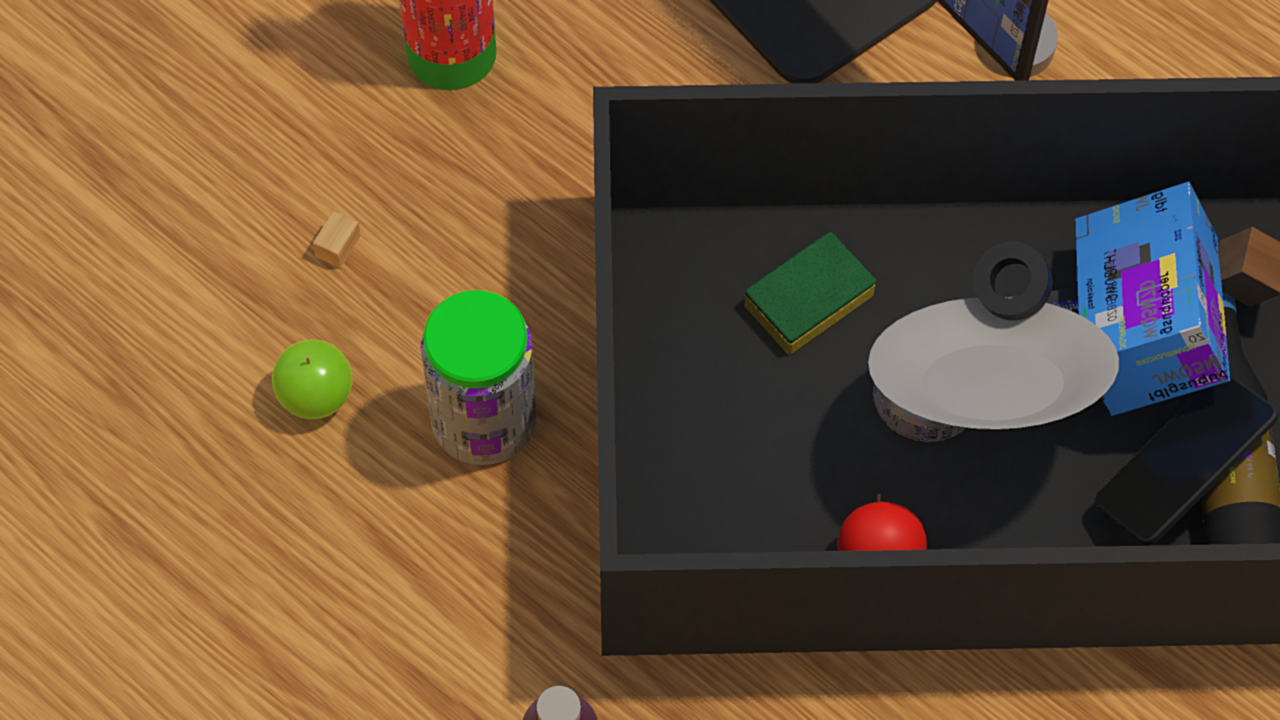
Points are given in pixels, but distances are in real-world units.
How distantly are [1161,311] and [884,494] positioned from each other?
25.7 centimetres

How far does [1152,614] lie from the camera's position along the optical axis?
2.05 meters

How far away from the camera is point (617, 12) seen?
7.744 feet

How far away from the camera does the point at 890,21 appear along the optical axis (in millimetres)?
2346

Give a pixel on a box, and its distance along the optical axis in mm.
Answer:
(1154, 295), 2103 mm

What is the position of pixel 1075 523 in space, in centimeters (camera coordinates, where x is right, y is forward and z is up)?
(33.7, 214.9, -12.7)

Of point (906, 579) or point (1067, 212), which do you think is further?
point (1067, 212)

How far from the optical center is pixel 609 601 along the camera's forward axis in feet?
6.57

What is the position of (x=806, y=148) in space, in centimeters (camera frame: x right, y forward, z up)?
(13.2, 219.3, 16.7)

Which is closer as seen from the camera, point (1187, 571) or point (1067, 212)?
point (1187, 571)

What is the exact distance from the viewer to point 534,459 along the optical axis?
217.4 centimetres

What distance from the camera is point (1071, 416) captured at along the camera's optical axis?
2.19 metres

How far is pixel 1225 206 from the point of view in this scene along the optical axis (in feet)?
7.47

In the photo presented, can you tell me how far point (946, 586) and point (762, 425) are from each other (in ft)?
0.84

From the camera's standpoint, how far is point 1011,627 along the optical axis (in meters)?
2.07

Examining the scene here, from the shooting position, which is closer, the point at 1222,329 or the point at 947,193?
the point at 1222,329

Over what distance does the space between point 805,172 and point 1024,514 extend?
12.82 inches

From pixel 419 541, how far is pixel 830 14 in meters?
0.58

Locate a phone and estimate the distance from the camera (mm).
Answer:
[1185, 459], 2104 mm
